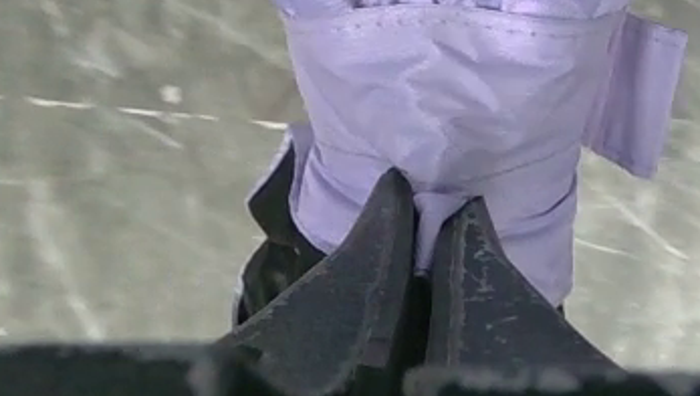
- please estimate depth for the spot at x=31, y=112
Answer in millimetres. Return JSON.
- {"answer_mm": 398}
- What distance separates the spot at x=658, y=221 from the camera, in millimetres? Return JSON.
- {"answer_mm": 355}
- What's the distance from my viewpoint to the spot at x=126, y=11, in millimetres? Return JSON.
- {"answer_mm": 387}
- Measured from the camera, is the spot at x=444, y=229 farther than the spot at x=469, y=312? Return JSON.
- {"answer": true}
- Report the depth value at the spot at x=406, y=75. Answer in millimetres. Return JSON.
- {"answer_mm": 132}
